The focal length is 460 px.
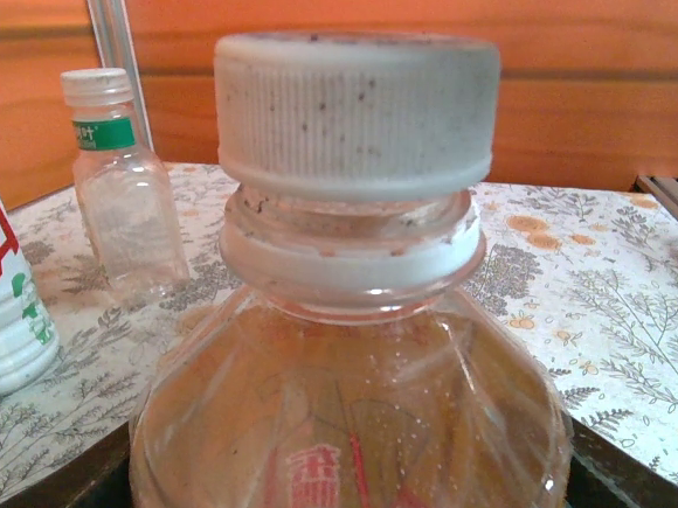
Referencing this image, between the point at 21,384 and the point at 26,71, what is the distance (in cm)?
46.6

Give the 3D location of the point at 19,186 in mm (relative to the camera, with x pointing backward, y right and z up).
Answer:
(-565, -399, 85)

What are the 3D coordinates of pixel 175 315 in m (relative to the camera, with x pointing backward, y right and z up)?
(-0.329, -0.118, -0.045)

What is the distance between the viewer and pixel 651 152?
562 mm

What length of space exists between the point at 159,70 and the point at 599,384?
0.682 m

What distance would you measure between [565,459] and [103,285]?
1.231 ft

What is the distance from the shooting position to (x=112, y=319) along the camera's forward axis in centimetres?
32.6

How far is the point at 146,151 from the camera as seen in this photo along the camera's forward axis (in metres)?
0.321

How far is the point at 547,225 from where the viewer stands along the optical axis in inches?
17.96

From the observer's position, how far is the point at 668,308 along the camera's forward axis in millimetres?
325

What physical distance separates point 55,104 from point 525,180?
63.3cm

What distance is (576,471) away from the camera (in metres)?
0.064

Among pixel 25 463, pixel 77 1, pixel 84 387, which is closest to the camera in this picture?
pixel 25 463

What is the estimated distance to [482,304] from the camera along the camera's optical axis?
13.23 inches

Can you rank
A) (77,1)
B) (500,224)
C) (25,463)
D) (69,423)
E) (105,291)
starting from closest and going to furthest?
(25,463)
(69,423)
(105,291)
(500,224)
(77,1)

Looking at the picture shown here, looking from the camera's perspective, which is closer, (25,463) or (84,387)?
(25,463)

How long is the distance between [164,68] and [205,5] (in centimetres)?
11.4

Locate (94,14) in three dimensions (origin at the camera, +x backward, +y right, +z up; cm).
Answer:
(-63.7, -34.4, 33.7)

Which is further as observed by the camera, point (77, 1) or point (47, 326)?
point (77, 1)

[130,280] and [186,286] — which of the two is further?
[186,286]

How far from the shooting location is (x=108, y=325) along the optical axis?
1.052 feet

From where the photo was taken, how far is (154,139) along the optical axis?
2.382 feet

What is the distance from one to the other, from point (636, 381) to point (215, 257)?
326 mm
